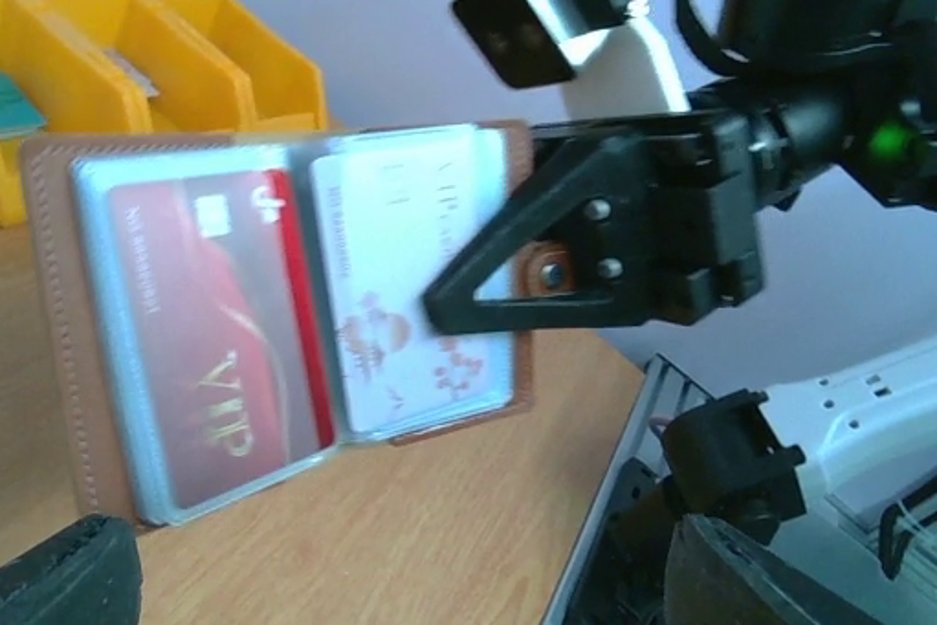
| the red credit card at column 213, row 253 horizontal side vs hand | Left. |
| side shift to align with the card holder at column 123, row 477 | 74 mm left. |
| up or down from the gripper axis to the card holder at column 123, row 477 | Down. |
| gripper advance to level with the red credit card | 109 mm. |
